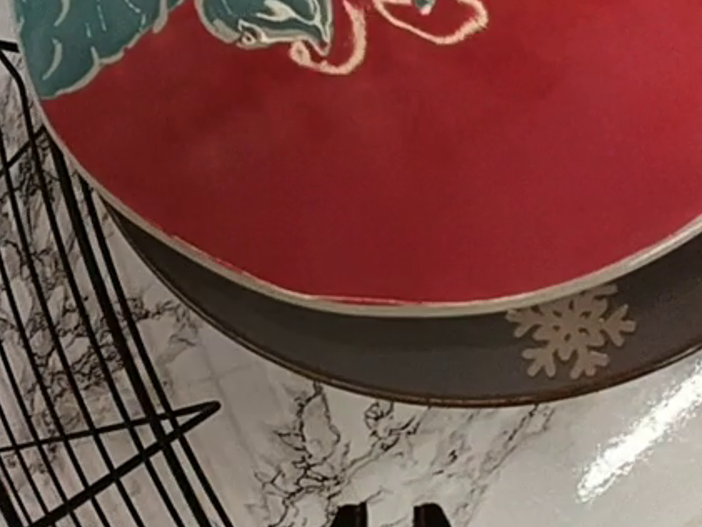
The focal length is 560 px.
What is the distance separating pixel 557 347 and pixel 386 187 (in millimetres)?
46

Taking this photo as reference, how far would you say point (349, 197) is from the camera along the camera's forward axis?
109mm

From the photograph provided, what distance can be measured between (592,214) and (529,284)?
0.65 inches

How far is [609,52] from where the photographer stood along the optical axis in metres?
0.09

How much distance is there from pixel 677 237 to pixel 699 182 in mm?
10

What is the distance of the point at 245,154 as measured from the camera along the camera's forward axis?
4.61 inches

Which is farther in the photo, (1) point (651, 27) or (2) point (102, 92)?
(2) point (102, 92)

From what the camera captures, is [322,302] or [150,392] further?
[150,392]

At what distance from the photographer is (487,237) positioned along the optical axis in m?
0.10

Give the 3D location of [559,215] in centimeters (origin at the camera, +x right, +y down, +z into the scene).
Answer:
(3.6, -0.8, 9.3)

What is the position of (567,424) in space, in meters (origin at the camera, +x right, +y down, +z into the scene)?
(0.065, 0.049, 0.157)

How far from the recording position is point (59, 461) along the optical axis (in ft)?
0.87

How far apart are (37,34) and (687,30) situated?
0.15 meters

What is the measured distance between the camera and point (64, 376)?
0.25 m

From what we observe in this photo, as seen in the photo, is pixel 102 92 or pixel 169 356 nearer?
pixel 102 92

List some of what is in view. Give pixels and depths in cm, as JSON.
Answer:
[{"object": "grey plate", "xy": [392, 349], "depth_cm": 11.5}]

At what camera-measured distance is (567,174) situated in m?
0.09

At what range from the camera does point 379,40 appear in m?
0.11
